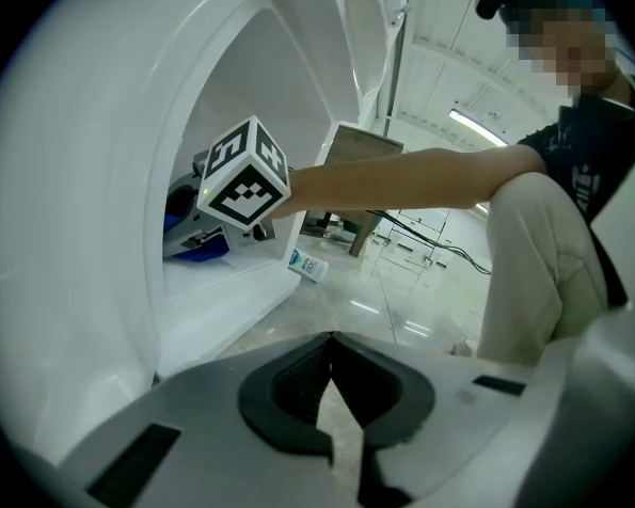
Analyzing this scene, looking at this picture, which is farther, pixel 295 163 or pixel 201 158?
pixel 295 163

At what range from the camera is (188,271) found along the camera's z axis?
0.177 metres

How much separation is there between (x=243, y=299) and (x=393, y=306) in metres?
0.469

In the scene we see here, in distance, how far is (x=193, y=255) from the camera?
0.200 m

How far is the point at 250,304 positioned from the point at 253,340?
5.4 centimetres

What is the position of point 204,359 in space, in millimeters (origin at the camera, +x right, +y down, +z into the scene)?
(-125, 115, 139)

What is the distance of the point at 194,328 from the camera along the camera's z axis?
144 mm

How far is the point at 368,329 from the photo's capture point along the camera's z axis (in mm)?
338

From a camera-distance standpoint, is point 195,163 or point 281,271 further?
point 281,271

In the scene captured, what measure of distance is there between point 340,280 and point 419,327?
303 mm

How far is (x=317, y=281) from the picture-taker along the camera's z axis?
468 millimetres

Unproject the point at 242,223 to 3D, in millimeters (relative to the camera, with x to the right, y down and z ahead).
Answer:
(-78, -32, 160)

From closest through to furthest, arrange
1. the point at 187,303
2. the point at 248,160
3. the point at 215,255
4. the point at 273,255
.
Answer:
the point at 248,160 → the point at 187,303 → the point at 215,255 → the point at 273,255

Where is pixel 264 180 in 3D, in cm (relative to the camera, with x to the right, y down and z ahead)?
(-4.7, -6.3, 13.0)

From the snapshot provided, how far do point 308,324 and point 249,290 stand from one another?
128 mm

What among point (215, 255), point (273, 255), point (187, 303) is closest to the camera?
point (187, 303)

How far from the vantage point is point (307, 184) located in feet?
0.621

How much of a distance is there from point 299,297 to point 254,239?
18.5cm

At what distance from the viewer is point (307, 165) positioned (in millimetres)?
286

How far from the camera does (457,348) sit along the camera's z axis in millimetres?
305

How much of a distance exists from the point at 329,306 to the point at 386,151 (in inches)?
38.37

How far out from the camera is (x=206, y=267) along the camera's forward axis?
20.5 cm

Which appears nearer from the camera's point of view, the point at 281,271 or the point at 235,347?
the point at 235,347
